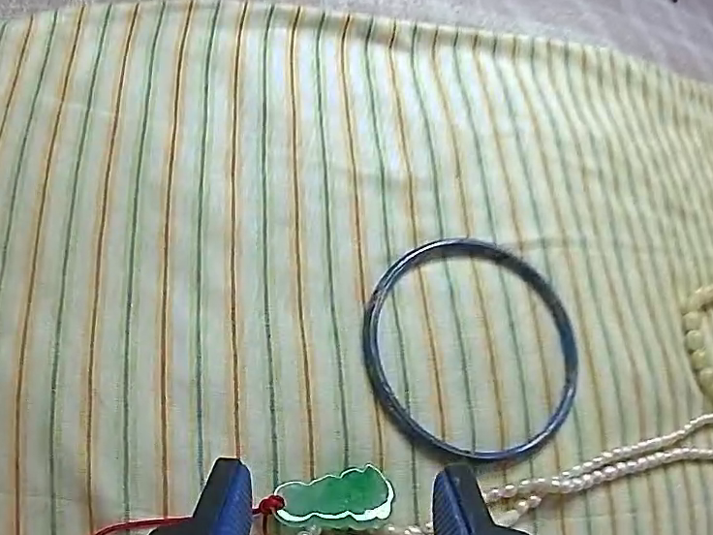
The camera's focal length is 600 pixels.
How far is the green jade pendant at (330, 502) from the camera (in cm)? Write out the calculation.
Real size ≈ 3.0 cm
Endpoints: (278, 511), (394, 491)
Size in the image = √((394 − 278)² + (511 − 491)²) = 118 px
Depth = focal length × real size ÷ size in the image = 600 × 3.0 ÷ 118 = 15.3 cm
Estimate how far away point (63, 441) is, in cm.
13.2
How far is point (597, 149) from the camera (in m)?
0.220
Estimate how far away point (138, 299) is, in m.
0.150
